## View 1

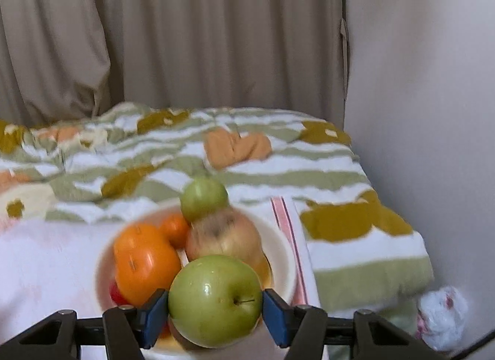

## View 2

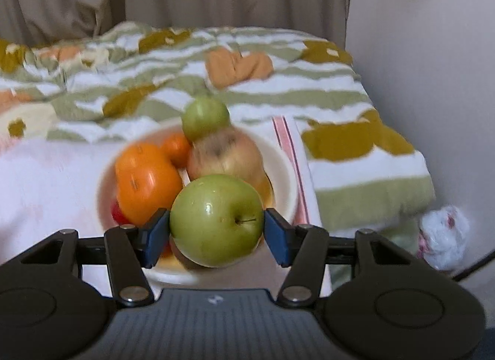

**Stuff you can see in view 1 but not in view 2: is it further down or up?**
Up.

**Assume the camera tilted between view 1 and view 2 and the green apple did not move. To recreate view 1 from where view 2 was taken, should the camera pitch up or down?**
Up.

